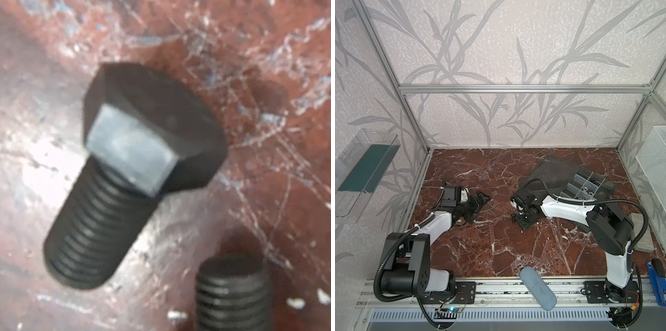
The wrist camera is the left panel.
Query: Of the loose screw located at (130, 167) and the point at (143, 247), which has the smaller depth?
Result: I'd say the loose screw located at (130, 167).
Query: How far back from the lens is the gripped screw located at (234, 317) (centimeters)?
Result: It's 8.0 centimeters away.
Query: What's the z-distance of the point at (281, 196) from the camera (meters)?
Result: About 0.088 meters.
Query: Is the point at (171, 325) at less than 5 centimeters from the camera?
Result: no
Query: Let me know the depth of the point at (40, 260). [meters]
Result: Roughly 0.106 meters from the viewpoint.
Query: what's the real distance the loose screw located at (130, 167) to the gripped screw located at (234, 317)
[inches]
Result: ~1.3 inches
